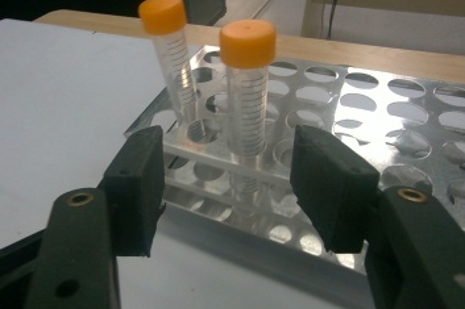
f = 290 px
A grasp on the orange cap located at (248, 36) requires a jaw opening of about 0.019 m.
